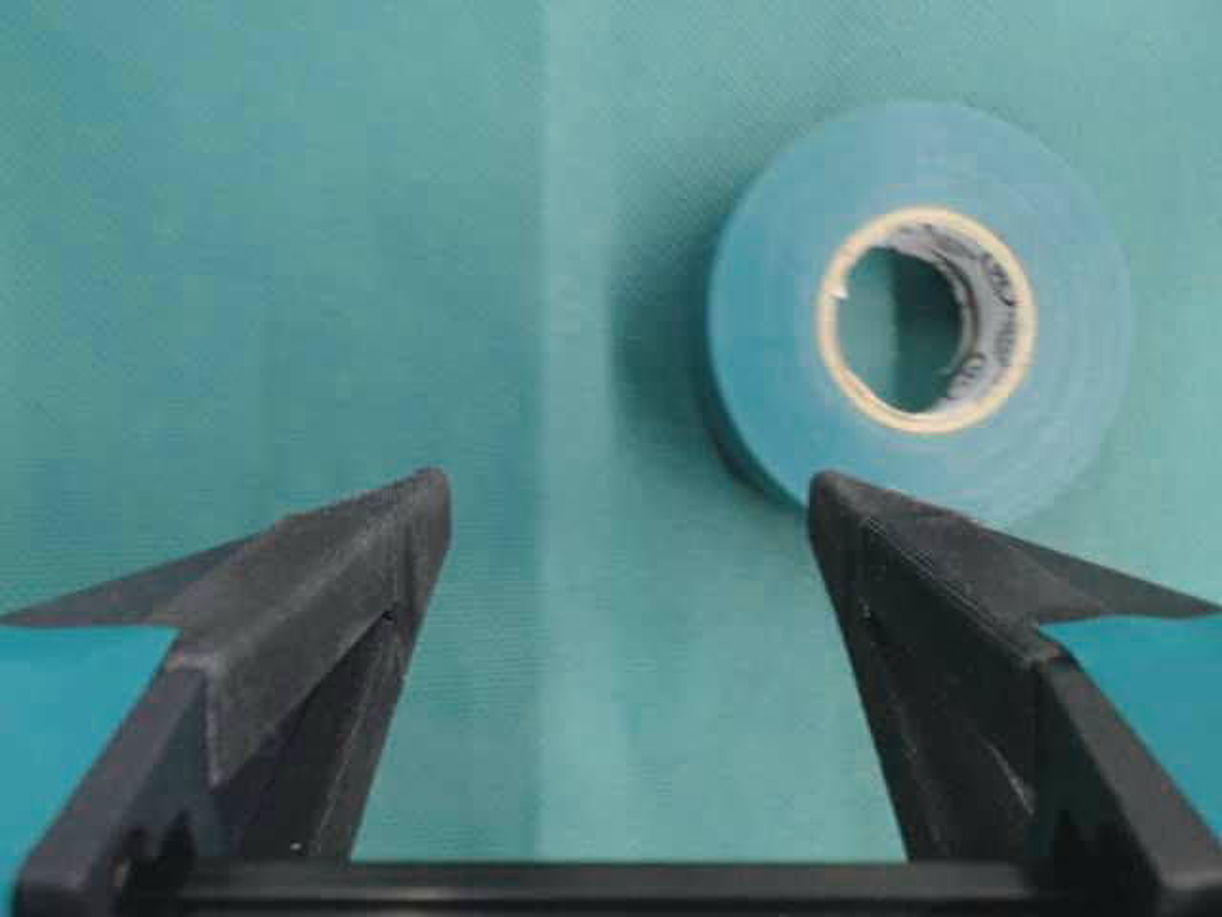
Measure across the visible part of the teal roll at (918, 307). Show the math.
Actual span ≈ 7.3 cm
Edge pixels: (710, 285), (1132, 330)
Span in pixels = sqrt((1132 - 710)^2 + (330 - 285)^2) = 424 px
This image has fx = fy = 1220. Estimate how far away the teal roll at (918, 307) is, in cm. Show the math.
Distance = focal length * actual span / span in pixels = 1220 * 7.3 / 424 = 21.0 cm
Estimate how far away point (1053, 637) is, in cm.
9.9
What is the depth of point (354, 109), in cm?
20.3
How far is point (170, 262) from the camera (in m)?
0.197
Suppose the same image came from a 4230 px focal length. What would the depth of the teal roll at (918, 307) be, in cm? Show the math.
Distance = focal length * actual span / span in pixels = 4230 * 7.3 / 424 = 72.8 cm
